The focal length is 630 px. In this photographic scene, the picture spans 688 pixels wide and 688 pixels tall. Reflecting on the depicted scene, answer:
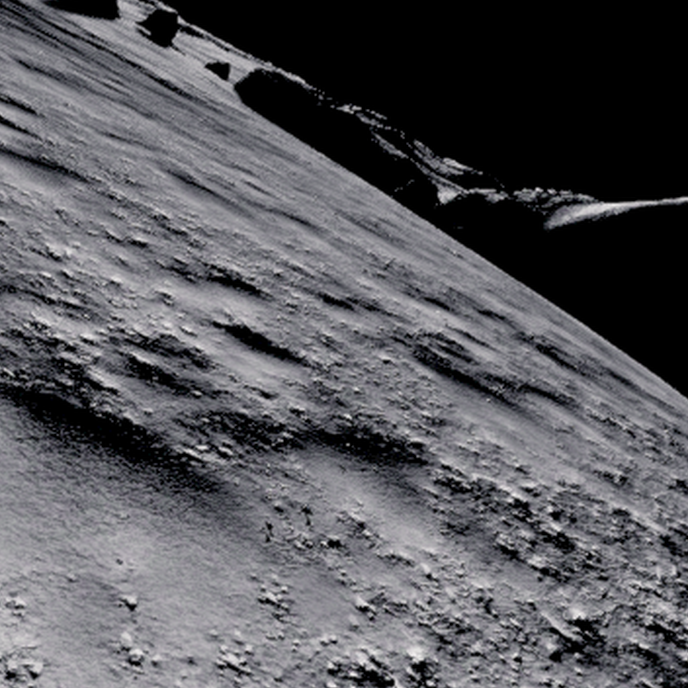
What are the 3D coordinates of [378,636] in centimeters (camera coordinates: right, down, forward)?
(13, 116, 244)

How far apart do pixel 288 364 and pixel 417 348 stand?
2.21 m

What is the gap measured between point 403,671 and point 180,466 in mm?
1247

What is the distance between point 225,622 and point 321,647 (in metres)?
0.38

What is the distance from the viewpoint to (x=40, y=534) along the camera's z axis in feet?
6.47

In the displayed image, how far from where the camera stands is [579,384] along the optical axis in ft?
29.1

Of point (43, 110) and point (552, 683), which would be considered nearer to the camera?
point (552, 683)

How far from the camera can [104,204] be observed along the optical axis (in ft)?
18.0

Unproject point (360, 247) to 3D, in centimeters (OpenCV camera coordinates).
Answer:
(19, -142, 957)

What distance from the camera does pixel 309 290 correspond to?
6.27m

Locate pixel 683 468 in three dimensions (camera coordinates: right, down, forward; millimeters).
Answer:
(3713, 1415, 7485)

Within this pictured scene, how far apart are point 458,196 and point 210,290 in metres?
25.6

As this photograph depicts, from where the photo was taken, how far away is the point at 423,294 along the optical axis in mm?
8896

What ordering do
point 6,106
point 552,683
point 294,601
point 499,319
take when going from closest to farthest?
point 294,601, point 552,683, point 6,106, point 499,319

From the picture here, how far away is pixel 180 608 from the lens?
6.64 ft

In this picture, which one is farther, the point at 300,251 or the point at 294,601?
the point at 300,251

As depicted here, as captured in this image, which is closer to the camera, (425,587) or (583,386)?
(425,587)

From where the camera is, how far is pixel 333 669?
2.16m

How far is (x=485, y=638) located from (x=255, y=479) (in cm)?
124

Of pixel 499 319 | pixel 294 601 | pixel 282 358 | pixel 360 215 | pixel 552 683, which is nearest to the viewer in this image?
pixel 294 601

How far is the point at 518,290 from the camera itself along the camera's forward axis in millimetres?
14940

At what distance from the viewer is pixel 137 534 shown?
2.22 meters

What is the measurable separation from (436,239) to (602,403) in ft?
26.0
